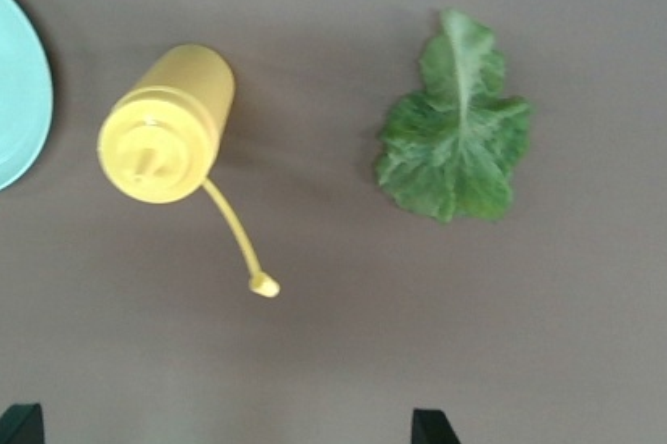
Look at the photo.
Query: For an observer opposite the camera and looking at it, does the green lettuce leaf @ (x=453, y=136) appear to the left of the yellow squeeze bottle @ (x=159, y=142)?
Result: yes
Query: Would you disagree or agree with calling it a mistake to say the green lettuce leaf @ (x=453, y=136) is left of the gripper from the camera's view?
Result: agree
Query: Turned upside down, would this picture show the yellow squeeze bottle @ (x=159, y=142) on the gripper's right?
Result: yes
